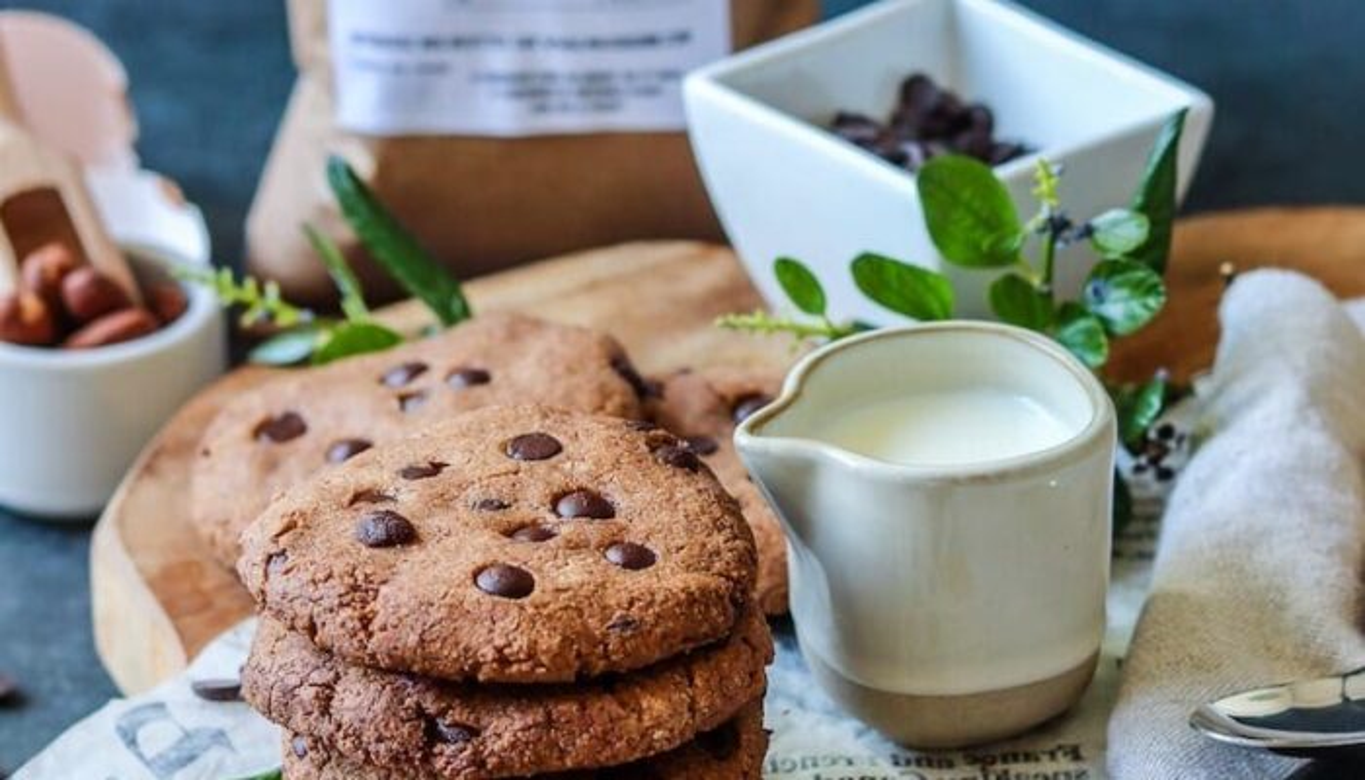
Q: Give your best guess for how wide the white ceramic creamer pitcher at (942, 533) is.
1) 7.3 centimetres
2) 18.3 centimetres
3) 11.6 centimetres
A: 1) 7.3 centimetres
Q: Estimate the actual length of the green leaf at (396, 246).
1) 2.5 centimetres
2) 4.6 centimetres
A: 2) 4.6 centimetres
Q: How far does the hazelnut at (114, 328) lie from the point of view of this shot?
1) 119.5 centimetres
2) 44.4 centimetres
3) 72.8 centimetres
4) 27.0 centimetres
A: 3) 72.8 centimetres
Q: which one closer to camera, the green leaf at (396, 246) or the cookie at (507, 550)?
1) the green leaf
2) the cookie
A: 2) the cookie
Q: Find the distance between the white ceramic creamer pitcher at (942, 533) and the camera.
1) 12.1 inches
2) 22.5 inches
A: 2) 22.5 inches
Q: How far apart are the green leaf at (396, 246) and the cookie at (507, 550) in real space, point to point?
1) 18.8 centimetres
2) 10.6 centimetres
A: 1) 18.8 centimetres
